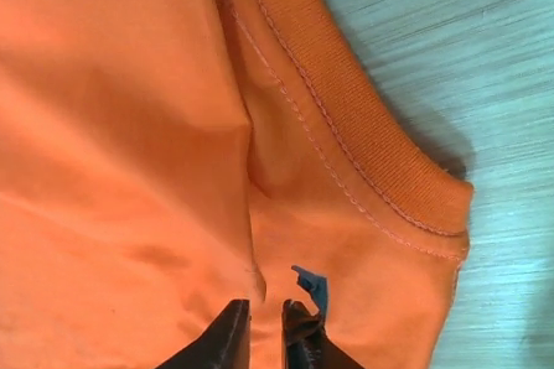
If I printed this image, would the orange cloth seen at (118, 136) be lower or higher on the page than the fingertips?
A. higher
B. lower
A
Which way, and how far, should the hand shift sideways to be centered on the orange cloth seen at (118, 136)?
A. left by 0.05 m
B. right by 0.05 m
A
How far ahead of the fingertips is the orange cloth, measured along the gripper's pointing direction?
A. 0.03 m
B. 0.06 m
B
